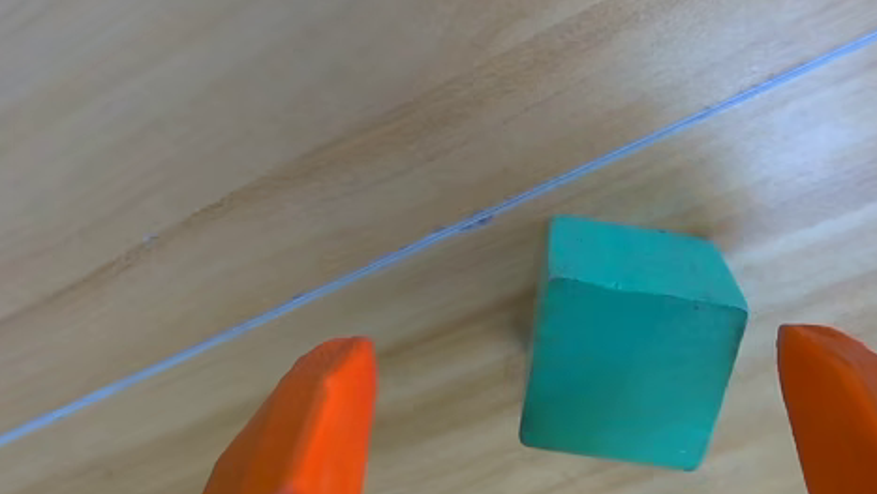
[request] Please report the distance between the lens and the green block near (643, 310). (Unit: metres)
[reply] 0.145 metres
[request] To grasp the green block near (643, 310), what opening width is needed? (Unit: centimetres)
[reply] 4.0 centimetres
